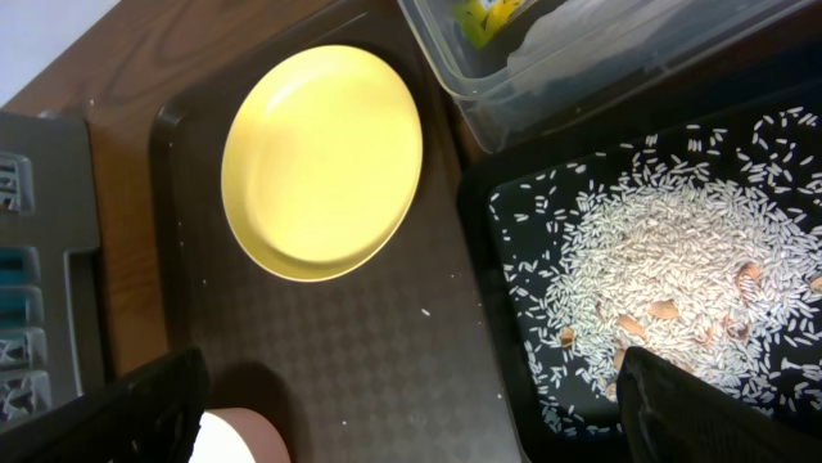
- To move the black tray at <629, 122> closer to the middle of the picture, which way would it have to go, left or right?
- left
- Once the photo is flipped top to bottom, which side of the frame holds the black tray at <629, 122>, right or left?
- right
